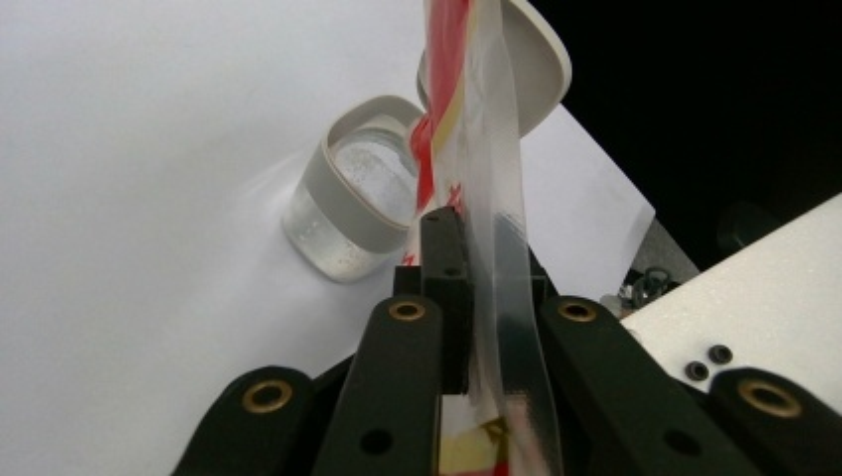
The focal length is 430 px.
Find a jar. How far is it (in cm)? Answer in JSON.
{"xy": [364, 199], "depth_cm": 21.1}
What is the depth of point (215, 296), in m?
0.260
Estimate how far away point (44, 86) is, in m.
0.258
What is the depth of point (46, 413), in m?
0.206
